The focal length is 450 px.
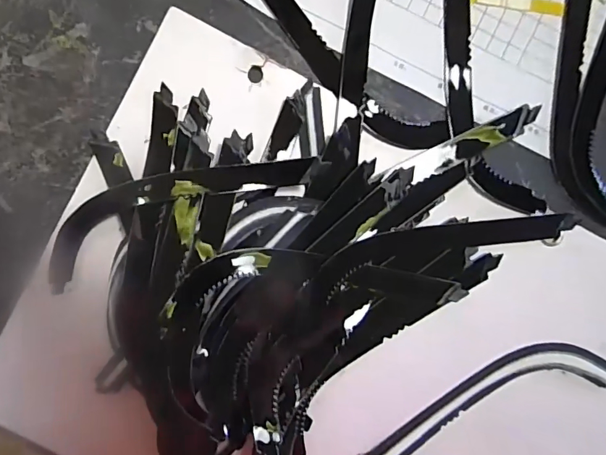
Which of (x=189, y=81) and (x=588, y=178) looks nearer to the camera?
(x=189, y=81)

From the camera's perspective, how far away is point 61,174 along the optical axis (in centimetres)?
29.4

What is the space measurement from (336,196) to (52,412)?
25.1 cm

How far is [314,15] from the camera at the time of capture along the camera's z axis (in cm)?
31.5

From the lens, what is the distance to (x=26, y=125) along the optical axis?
0.952ft

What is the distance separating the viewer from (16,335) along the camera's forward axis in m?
0.295

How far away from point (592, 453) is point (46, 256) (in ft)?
1.355

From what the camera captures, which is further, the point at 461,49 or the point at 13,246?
the point at 461,49

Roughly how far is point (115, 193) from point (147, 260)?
0.180 ft

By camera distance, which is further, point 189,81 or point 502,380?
point 502,380

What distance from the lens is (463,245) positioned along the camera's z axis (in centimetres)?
33.4

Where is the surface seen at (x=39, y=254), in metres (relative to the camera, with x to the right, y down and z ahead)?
(-0.184, 0.019, 0.294)

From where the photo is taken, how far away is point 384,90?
12.90 inches

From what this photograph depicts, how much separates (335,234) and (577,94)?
7.91 inches

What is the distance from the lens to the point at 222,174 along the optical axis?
0.294 m

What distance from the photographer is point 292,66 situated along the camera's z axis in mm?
315

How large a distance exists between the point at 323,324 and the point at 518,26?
253 mm

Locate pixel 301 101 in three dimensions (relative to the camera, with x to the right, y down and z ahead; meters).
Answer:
(-0.002, -0.088, 0.312)

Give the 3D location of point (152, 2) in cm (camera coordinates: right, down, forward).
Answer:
(-10.5, -15.7, 29.8)

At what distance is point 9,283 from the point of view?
0.966 ft

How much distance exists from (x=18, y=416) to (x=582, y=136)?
0.448 meters
